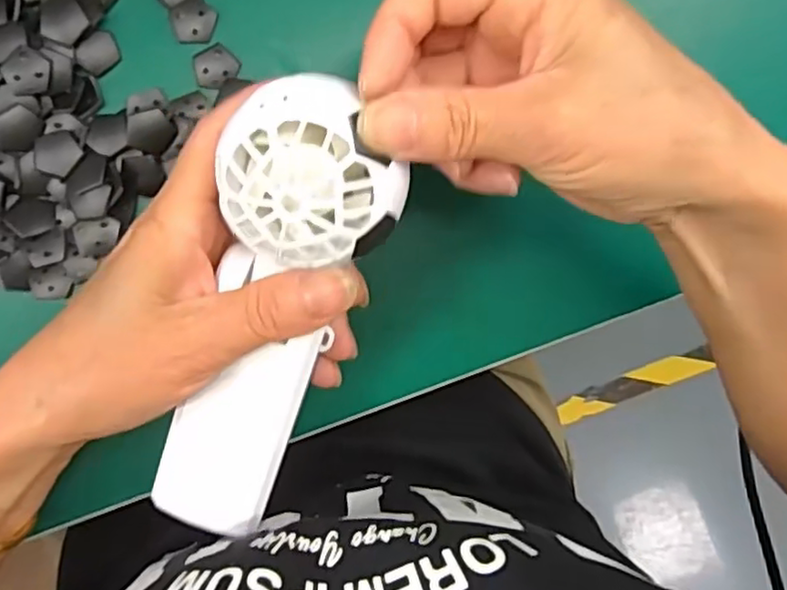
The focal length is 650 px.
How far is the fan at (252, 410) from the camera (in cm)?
22.2
